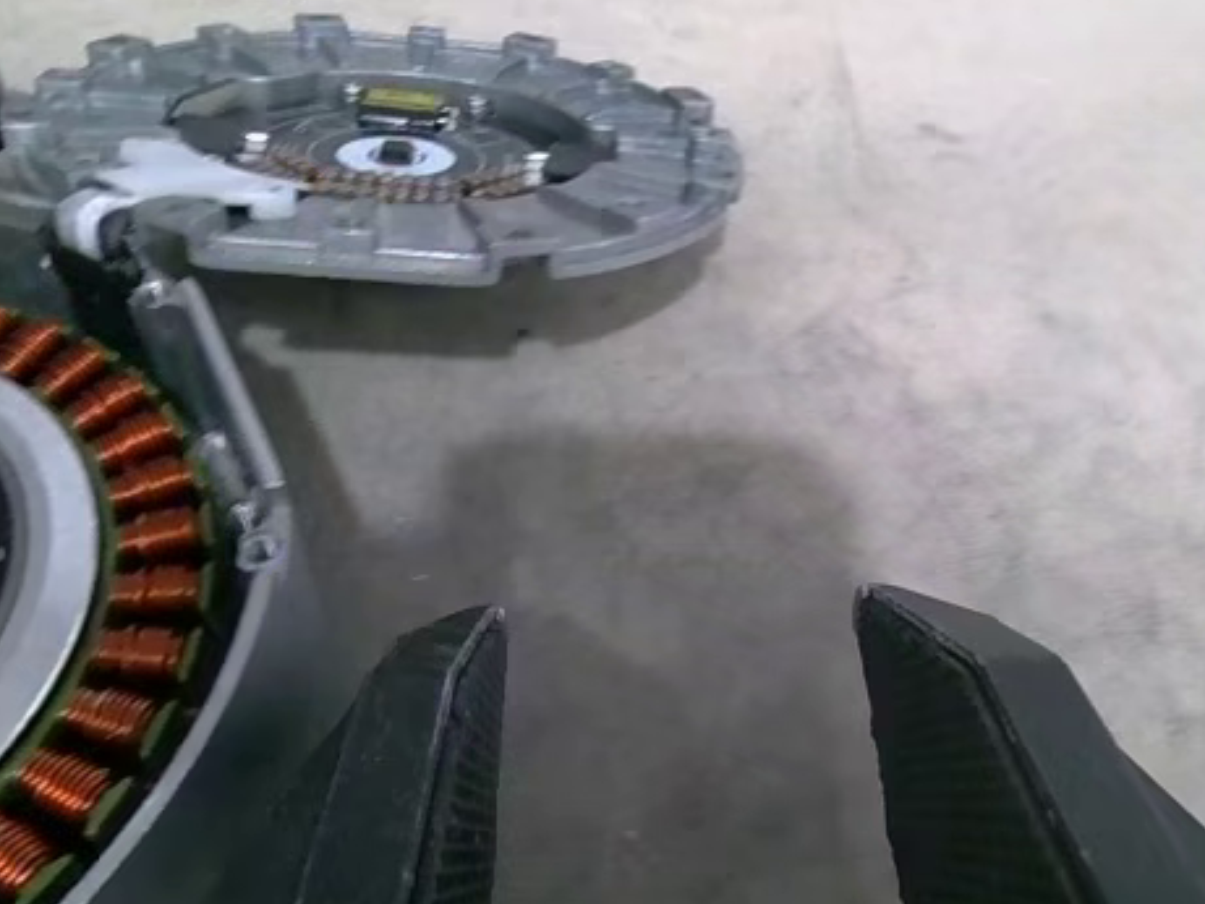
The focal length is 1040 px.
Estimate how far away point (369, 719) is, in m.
0.075
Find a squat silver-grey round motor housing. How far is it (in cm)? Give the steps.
Location: (320, 147)
Opposite edges: (3, 124), (741, 175)
Apparent span = sqrt((741 - 3)**2 + (175 - 124)**2) = 740 px
True span ~ 9.2 cm
Distance = focal length * true span / apparent span = 1040 * 9.2 / 740 = 12.9 cm
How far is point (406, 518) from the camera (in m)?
0.123
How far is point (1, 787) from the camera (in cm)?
8.0
